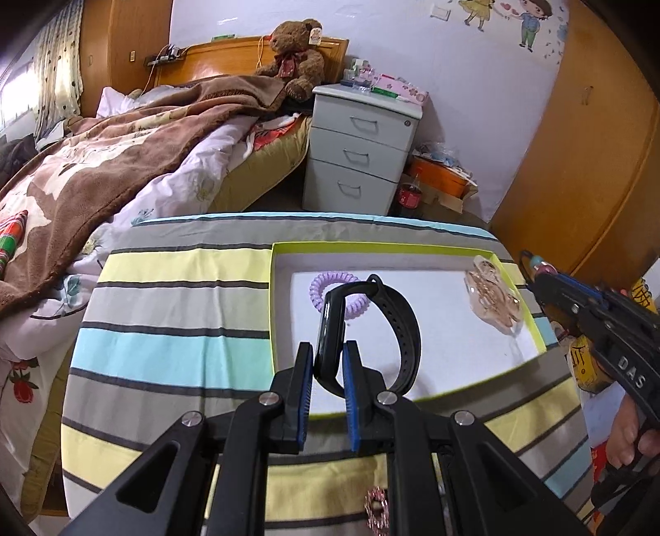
What's the depth to the point at [235, 99]? No need to be exact.
Answer: 68 cm
15 cm: is the point at [312, 242] farther than that from the camera?
Answer: yep
Let me know the depth of the point at [186, 187]. No need to be exact.
Answer: 44 cm
Is the separation between the point at [293, 256] and the camera under 30 cm?
Answer: yep
